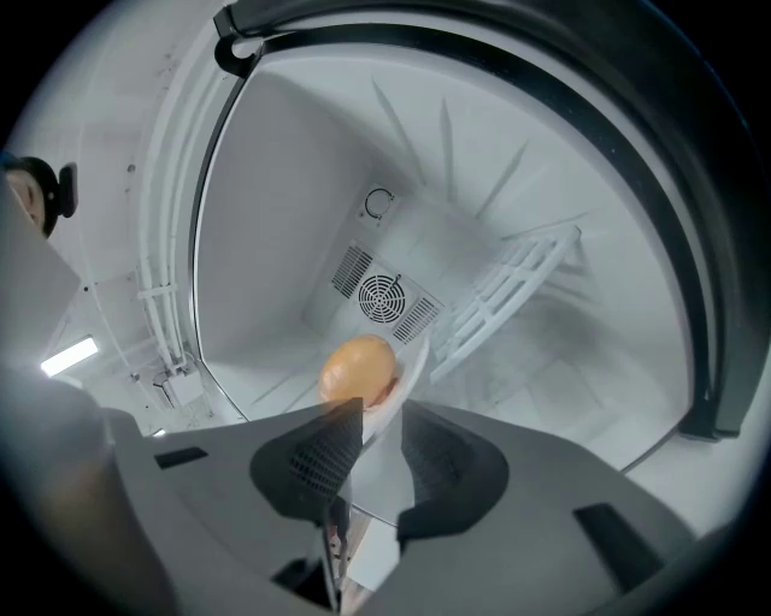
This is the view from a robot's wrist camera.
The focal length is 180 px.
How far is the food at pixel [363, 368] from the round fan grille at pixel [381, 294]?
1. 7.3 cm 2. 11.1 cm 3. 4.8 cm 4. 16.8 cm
4. 16.8 cm
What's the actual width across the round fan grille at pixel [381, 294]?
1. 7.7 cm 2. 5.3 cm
1. 7.7 cm
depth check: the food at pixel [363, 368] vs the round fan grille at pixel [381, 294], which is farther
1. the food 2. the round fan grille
2. the round fan grille
